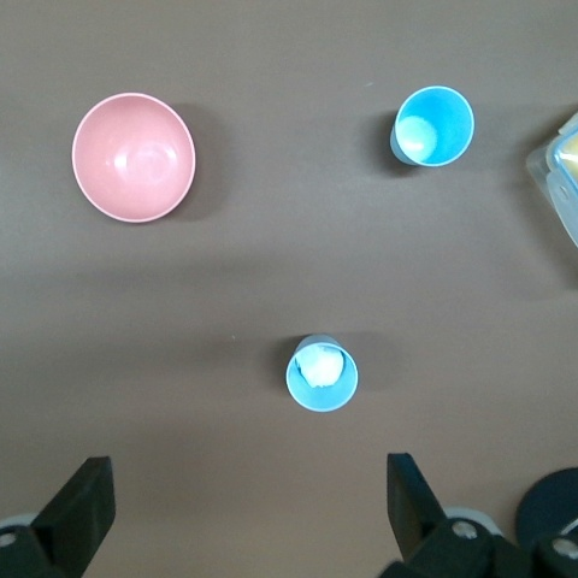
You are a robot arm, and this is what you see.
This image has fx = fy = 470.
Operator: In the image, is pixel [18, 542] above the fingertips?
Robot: No
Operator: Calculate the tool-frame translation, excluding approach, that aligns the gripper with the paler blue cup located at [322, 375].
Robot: Right by 6.2 centimeters / down by 8.6 centimeters
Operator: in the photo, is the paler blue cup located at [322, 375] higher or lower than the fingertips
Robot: Higher
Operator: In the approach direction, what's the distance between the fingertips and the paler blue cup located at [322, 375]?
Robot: 38.5 centimeters
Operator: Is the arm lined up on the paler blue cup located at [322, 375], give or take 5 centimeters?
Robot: No
